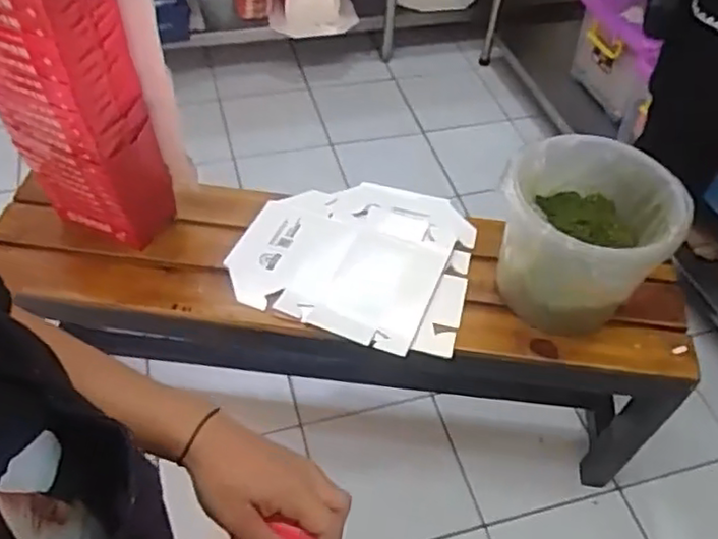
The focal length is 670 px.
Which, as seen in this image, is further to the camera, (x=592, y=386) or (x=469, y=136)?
(x=469, y=136)

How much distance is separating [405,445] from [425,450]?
0.04m

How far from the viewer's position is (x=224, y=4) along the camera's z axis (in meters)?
2.02

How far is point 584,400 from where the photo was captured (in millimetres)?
1359

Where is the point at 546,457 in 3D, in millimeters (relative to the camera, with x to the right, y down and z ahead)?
(399, 399, 1414)

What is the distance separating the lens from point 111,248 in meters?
1.11

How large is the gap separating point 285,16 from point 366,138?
0.43 m

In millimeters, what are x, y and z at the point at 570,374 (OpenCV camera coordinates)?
(330, 164, 1039)

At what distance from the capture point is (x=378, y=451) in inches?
54.64

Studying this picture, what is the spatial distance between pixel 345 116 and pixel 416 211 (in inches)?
38.95

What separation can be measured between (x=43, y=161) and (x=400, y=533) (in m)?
0.93

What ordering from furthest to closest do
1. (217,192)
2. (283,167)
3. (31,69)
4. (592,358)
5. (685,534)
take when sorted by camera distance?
(283,167) → (685,534) → (217,192) → (592,358) → (31,69)

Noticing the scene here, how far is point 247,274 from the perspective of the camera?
1094 millimetres

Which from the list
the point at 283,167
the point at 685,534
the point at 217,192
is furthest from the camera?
the point at 283,167

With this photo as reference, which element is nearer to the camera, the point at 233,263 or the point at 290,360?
the point at 233,263

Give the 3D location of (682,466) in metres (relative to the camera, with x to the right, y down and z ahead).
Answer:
(0.694, 0.421, 1.424)

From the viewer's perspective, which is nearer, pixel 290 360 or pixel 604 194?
pixel 604 194

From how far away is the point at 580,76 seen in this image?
6.735ft

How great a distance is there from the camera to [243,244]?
113.0cm

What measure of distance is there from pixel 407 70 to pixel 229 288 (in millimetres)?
1381

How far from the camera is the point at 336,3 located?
2.01m

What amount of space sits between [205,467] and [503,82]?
201.5 centimetres

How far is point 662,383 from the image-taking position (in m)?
1.03
